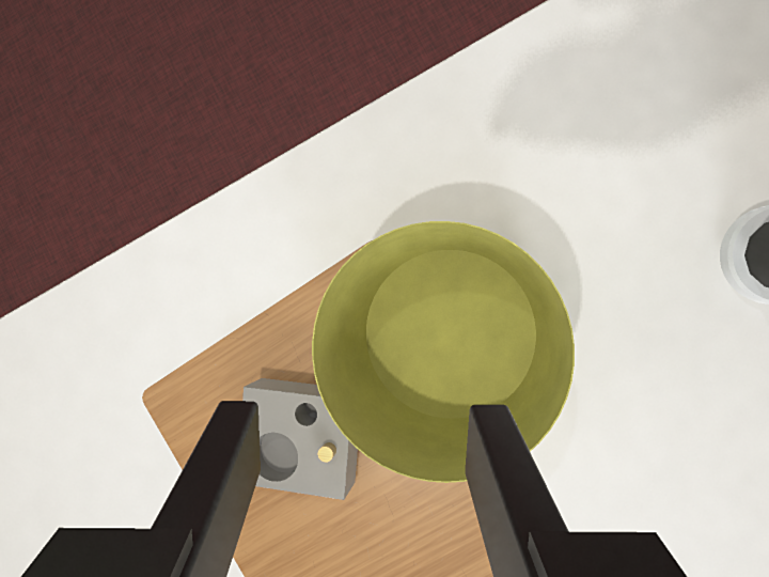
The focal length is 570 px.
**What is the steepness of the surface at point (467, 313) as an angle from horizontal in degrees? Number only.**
0

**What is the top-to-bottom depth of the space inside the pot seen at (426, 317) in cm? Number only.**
13.0

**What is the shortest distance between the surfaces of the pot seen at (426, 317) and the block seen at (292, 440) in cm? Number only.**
1.3

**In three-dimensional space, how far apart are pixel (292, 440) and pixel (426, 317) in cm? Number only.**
17.8

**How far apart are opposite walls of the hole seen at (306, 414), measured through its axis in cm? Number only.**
2.3

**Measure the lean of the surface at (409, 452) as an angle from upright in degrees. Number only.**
5

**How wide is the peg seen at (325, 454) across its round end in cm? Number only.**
1.5

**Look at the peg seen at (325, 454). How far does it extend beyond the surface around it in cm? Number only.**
1.3

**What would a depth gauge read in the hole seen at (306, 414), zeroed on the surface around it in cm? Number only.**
3.2

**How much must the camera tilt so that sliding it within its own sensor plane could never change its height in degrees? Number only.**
10

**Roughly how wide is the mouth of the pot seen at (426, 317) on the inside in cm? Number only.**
19.9

